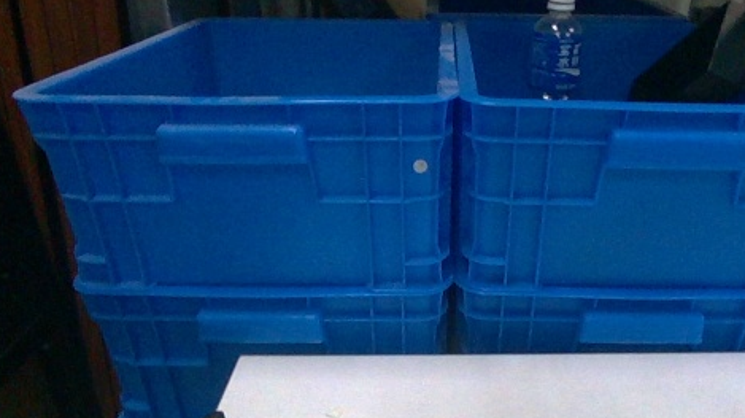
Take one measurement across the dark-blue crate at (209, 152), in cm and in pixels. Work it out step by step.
Actual span ≈ 29.0 cm
Endpoints: (46, 151), (449, 154)
Span in the image = √((449 - 46)² + (154 - 151)²) = 403 px
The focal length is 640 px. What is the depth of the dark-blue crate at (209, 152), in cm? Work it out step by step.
Distance from the camera = focal length · actual span / span in the image = 640 · 29.0 / 403 = 46.1 cm
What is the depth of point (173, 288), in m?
0.509
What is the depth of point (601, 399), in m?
0.488
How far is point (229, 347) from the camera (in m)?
0.540
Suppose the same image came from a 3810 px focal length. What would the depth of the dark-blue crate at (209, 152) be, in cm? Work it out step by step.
Distance from the camera = focal length · actual span / span in the image = 3810 · 29.0 / 403 = 274.2 cm
